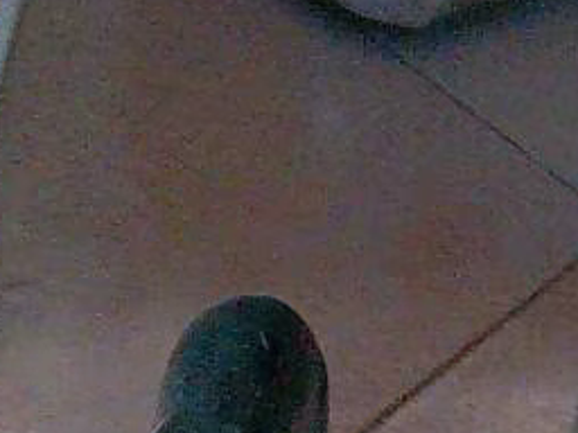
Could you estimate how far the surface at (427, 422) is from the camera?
About 17.7 centimeters
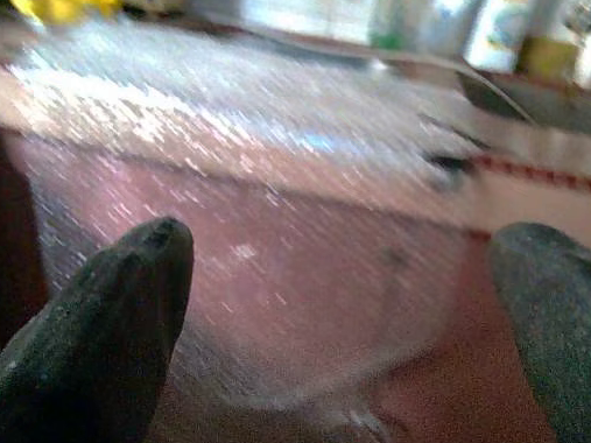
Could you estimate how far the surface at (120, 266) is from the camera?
About 7.5 centimeters
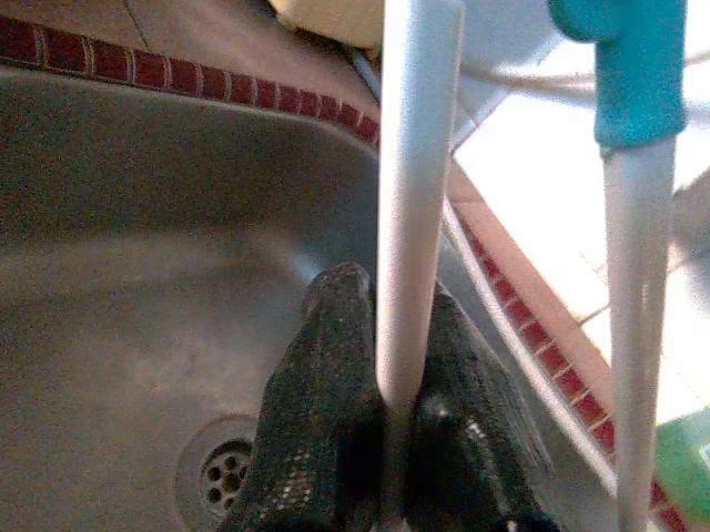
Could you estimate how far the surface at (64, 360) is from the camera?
About 27.7 centimeters
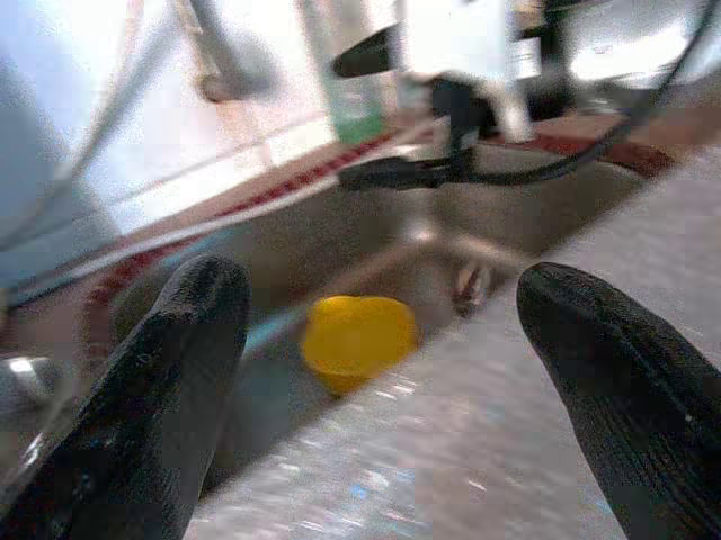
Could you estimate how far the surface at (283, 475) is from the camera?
About 15.4 centimeters
